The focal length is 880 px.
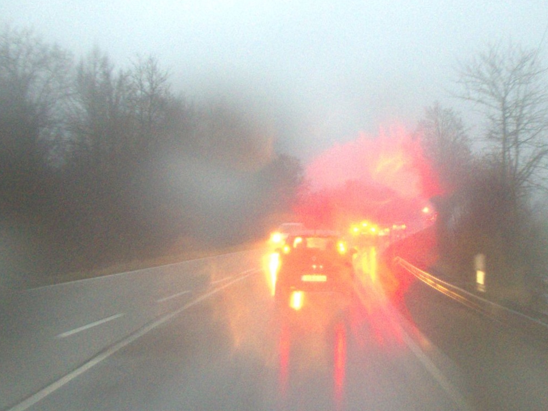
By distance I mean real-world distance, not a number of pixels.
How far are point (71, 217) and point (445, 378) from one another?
91.6 feet

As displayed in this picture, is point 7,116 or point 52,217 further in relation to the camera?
point 52,217

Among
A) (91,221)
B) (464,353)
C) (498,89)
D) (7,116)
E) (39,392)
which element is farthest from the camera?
(91,221)

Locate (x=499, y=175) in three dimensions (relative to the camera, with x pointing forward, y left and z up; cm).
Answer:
(2922, -754, 98)

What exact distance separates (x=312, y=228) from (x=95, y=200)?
79.7 feet

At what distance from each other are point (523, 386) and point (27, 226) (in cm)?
2498

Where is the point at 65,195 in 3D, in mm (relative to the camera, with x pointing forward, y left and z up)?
(35168, 8151, 346)

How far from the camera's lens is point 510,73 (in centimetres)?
2952

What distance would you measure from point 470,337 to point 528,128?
1787cm

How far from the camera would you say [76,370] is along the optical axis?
9364 millimetres

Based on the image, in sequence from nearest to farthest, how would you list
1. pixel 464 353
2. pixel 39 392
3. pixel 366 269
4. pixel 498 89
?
pixel 39 392 < pixel 464 353 < pixel 366 269 < pixel 498 89

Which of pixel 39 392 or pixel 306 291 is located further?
pixel 306 291

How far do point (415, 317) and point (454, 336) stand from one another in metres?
2.20

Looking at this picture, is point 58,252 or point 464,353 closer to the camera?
point 464,353

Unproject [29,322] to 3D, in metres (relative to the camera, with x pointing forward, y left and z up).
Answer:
(13.77, 3.75, -1.71)

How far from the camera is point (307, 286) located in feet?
56.6

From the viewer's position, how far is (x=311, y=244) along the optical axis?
17.5 meters

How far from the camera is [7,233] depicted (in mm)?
29875

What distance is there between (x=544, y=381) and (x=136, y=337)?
19.0ft

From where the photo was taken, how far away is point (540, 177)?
93.7 ft

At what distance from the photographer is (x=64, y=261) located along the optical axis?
3489 cm

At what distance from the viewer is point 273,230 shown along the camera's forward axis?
64528mm

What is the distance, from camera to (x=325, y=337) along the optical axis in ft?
56.2
